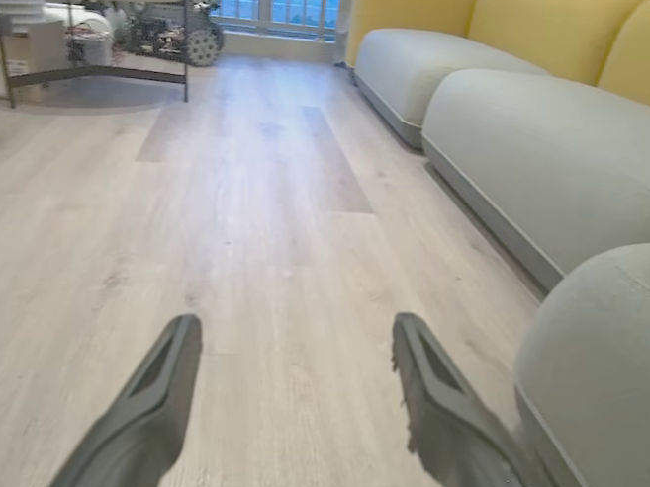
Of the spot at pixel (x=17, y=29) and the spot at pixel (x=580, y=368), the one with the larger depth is the spot at pixel (x=17, y=29).
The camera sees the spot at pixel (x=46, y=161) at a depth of 1.48m.
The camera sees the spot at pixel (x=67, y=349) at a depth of 0.81m.
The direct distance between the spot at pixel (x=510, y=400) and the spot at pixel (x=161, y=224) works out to 0.89m.
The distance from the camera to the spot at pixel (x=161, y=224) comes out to 1.22m.
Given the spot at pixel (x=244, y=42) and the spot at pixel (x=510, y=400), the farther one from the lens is the spot at pixel (x=244, y=42).
